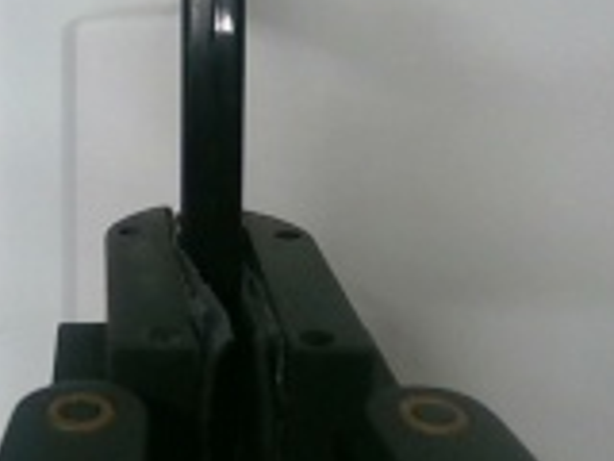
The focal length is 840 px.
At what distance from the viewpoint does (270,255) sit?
99 millimetres

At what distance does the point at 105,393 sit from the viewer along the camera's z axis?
0.244ft

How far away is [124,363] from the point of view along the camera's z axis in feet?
0.253

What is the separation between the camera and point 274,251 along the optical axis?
0.100 metres

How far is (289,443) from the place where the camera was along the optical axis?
0.261 feet

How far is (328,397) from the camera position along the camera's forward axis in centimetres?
7.9

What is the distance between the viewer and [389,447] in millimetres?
71

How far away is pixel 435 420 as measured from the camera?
0.250 ft
